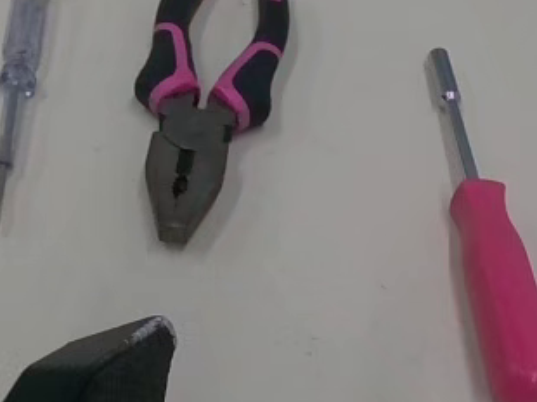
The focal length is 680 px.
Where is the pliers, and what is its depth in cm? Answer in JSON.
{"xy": [186, 162], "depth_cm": 22.4}
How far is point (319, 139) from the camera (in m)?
0.26
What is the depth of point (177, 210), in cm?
21.5
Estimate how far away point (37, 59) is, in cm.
24.8
